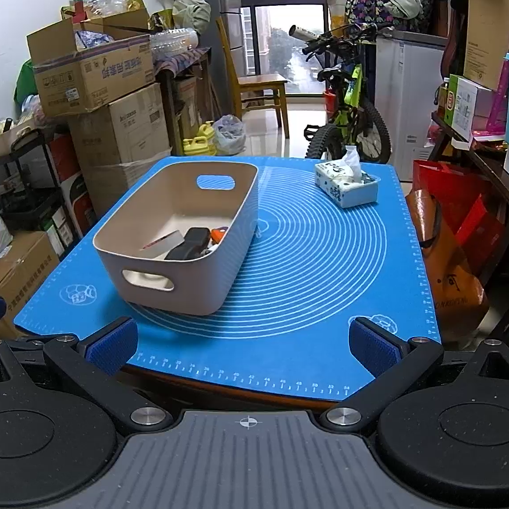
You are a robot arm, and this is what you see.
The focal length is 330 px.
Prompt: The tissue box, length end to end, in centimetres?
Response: 15.2

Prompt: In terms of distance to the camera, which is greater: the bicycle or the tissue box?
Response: bicycle

